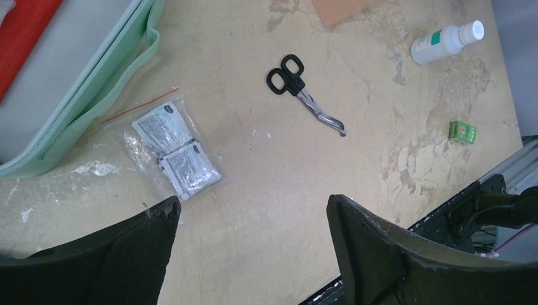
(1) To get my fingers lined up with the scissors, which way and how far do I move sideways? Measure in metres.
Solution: 0.037 metres right
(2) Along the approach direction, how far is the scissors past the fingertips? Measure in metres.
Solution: around 0.242 metres
